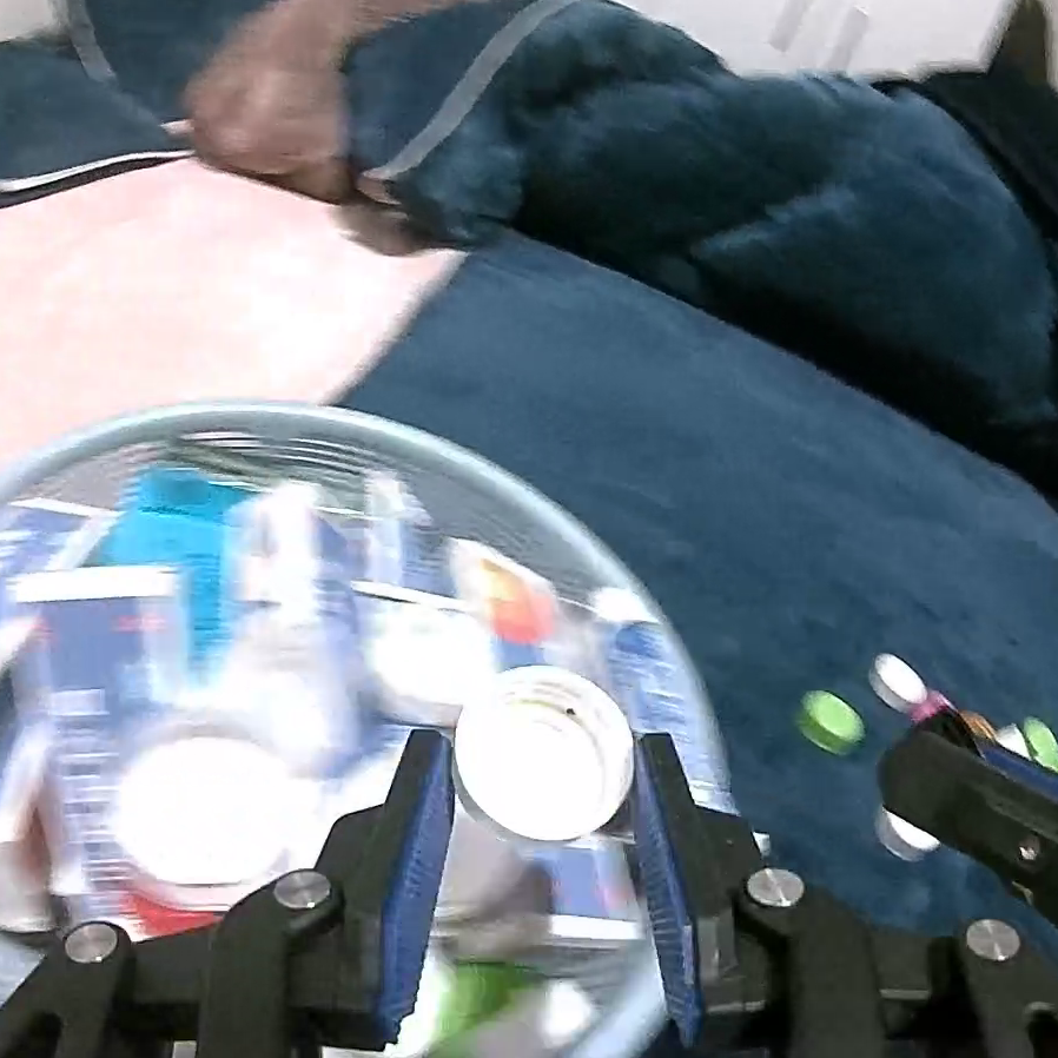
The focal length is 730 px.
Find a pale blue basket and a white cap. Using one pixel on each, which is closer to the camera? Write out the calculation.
Pale blue basket: at (83, 447), depth ≈ 21.5 cm
White cap: at (544, 755), depth ≈ 11.6 cm
Depths: 11.6 < 21.5
Closer to the camera: white cap
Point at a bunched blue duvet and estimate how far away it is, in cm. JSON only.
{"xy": [731, 140], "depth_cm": 64.7}
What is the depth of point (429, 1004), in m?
0.144
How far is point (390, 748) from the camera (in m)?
0.167
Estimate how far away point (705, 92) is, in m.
0.652
